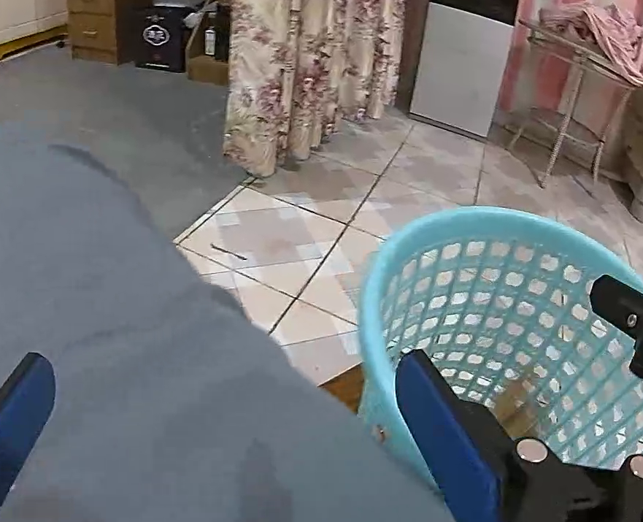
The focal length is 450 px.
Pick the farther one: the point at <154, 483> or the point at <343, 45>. The point at <343, 45> is more distant.
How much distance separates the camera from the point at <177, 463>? Its depth is about 0.16 m.
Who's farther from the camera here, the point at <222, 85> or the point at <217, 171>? The point at <222, 85>.
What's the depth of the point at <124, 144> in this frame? Roughly 1.31 m from the viewpoint.
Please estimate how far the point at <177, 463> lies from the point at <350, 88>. About 1.43 m, straight-line.
